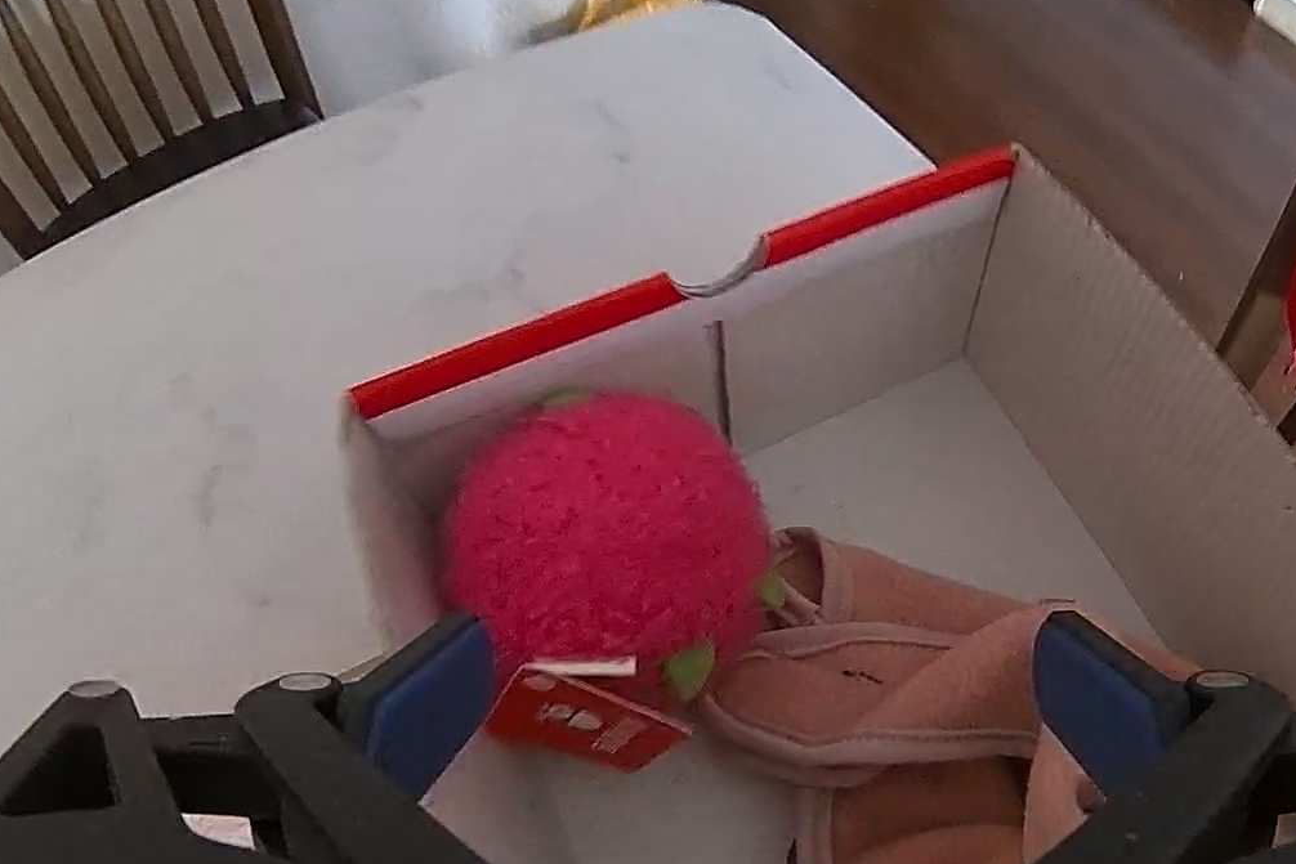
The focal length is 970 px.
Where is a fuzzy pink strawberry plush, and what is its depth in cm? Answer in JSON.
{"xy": [602, 524], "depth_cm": 22.9}
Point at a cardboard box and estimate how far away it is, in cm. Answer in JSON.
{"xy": [1162, 363], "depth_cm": 25.2}
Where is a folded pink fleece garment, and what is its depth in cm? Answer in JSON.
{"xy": [905, 737], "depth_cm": 23.6}
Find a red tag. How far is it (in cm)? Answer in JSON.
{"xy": [582, 717], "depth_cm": 23.0}
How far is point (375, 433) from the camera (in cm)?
23.6
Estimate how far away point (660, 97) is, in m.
0.454
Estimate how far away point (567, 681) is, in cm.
21.8
